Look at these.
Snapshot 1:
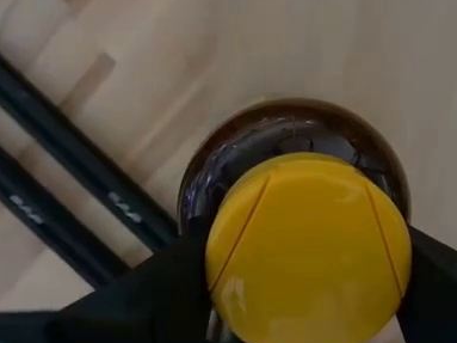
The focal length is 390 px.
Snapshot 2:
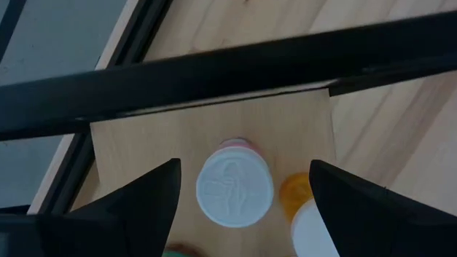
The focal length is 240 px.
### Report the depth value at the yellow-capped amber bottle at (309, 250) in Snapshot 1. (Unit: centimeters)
8.0 centimetres

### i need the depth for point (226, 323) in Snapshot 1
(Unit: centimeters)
8.7 centimetres

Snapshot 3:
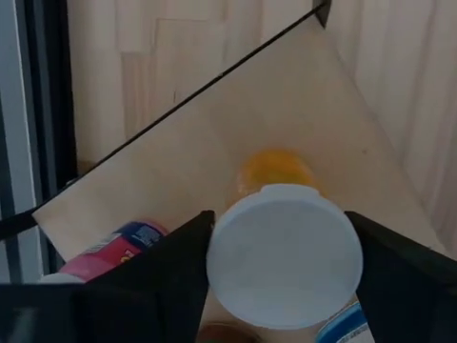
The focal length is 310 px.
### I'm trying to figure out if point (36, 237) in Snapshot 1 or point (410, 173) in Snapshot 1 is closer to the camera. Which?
Point (410, 173) in Snapshot 1

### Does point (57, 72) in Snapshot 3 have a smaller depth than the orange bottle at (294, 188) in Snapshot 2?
No

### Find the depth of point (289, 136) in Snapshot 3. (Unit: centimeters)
14.8 centimetres

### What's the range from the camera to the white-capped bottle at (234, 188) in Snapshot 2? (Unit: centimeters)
11.5 centimetres

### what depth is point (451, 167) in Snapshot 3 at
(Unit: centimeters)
17.1 centimetres

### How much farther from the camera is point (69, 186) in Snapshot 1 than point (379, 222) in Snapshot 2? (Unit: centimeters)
23.4 centimetres

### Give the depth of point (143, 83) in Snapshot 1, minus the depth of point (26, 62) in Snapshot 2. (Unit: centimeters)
-85.5 centimetres

